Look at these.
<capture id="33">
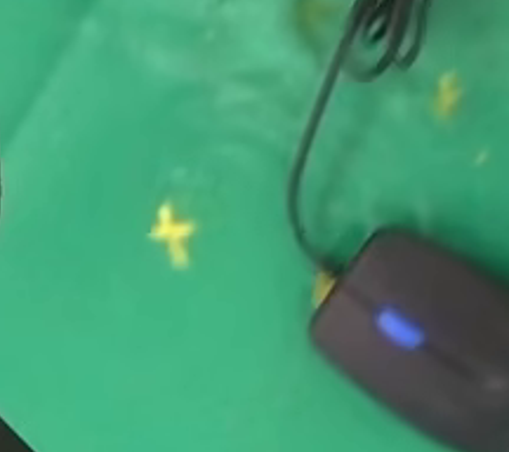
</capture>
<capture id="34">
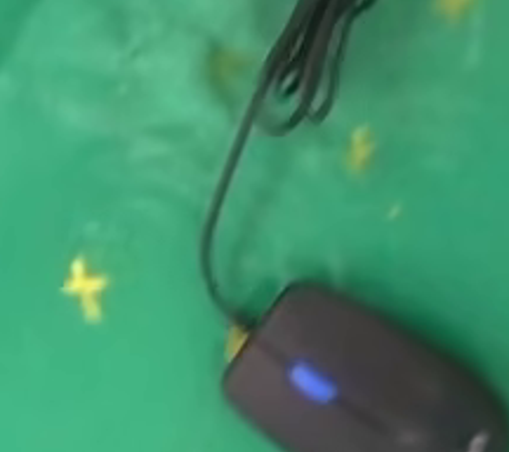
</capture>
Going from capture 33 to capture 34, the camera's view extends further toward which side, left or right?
right

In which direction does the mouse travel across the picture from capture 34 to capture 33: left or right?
right

